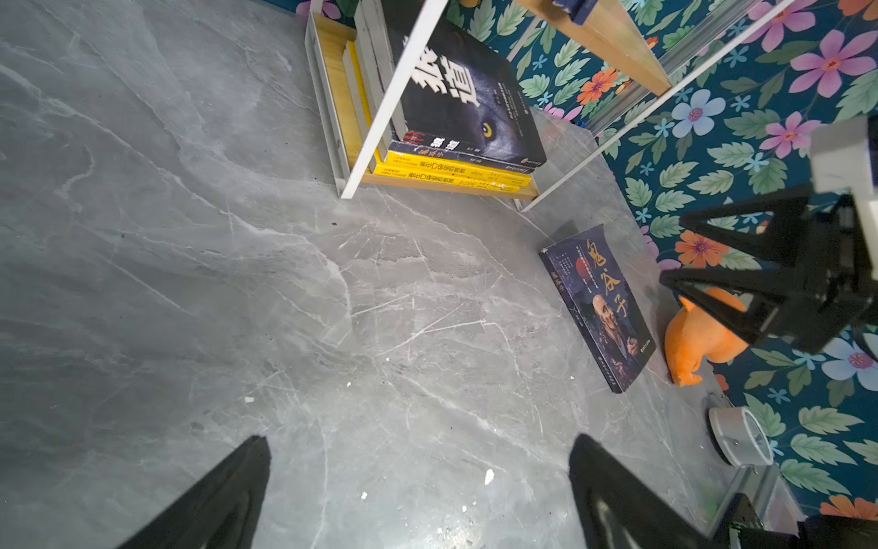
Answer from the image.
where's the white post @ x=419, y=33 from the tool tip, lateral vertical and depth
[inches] 0.1 in right, 5.0 in up, 6.3 in forward
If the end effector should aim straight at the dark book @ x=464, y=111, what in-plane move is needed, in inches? 1.9 in right, 3.5 in up
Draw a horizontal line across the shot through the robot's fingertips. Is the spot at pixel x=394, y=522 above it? no
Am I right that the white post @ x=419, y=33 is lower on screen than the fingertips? no
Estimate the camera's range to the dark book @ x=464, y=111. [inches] 12.3 in
